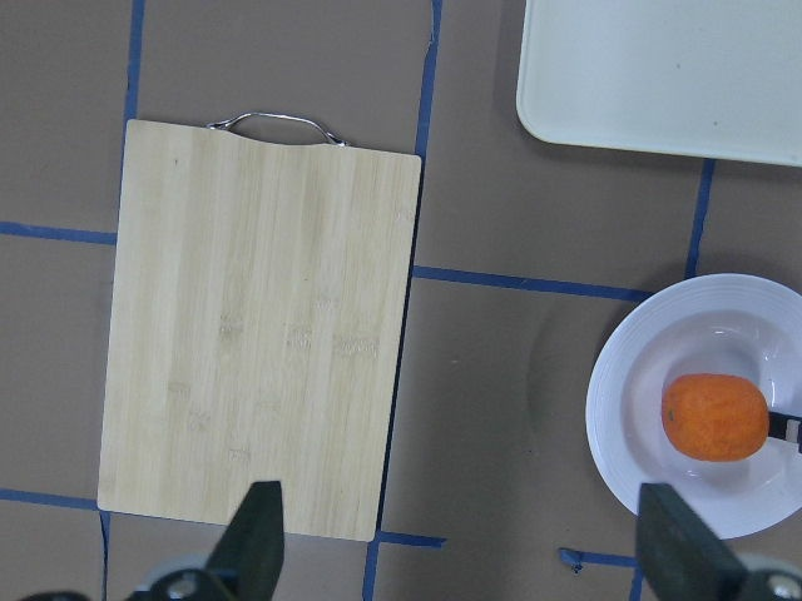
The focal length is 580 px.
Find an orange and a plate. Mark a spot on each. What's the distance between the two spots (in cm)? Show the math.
Orange: at (714, 412), depth: about 44.3 cm
Plate: at (733, 324), depth: about 48.3 cm
Difference across the image: about 7.5 cm
Depth difference = 48.3 - 44.3 = 4.0 cm
Straight-line distance = sqrt(difference across the image^2 + depth difference^2) = sqrt(7.5^2 + 4.0^2) = 8.5 cm
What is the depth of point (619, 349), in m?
0.470
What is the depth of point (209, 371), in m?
0.492
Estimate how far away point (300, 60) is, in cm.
47.4
